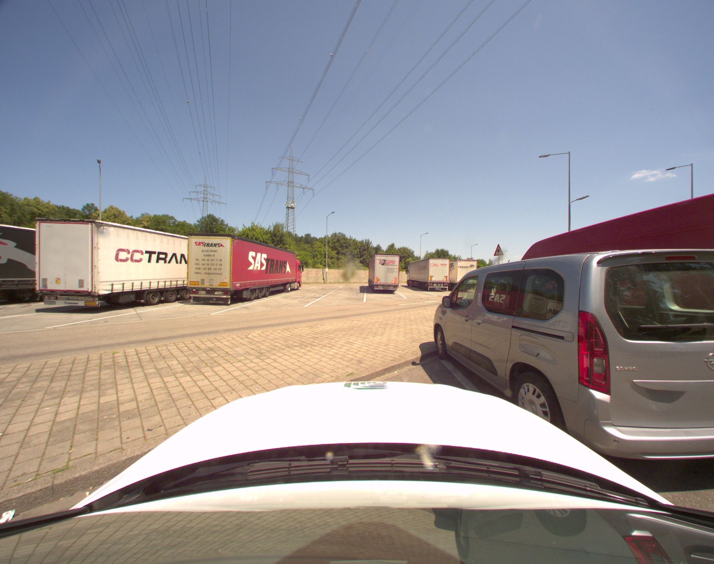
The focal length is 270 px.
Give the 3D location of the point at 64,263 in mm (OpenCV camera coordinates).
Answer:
(-12821, -728, 11493)

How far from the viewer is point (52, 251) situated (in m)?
11.4

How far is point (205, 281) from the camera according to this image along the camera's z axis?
1506 centimetres

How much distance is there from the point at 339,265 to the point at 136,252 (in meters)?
41.3

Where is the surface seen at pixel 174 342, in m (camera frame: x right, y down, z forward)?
(-4.05, 1.32, 5.77)

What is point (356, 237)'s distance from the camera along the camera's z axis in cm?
5939

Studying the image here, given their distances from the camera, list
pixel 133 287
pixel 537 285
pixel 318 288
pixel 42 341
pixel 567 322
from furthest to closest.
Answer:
pixel 318 288, pixel 133 287, pixel 42 341, pixel 537 285, pixel 567 322

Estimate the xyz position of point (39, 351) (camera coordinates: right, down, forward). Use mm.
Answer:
(-6845, 1488, 5674)

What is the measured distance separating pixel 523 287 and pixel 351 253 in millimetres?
55779

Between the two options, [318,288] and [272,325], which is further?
[318,288]

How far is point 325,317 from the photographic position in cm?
1067

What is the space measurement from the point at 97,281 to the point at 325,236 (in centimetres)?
4629

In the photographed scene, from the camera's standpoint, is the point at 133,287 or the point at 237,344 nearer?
the point at 237,344

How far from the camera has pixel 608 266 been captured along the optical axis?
2098 mm

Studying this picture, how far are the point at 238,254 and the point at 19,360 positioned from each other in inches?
438

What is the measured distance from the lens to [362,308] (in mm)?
14481

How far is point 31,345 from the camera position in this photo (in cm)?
646

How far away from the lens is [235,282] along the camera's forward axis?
15.6m

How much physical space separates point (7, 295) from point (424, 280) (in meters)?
33.2

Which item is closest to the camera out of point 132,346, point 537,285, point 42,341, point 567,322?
point 567,322

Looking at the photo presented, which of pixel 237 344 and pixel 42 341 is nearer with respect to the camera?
pixel 237 344

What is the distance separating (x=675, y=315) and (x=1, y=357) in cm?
997

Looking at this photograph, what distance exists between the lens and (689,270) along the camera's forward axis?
2.17 metres
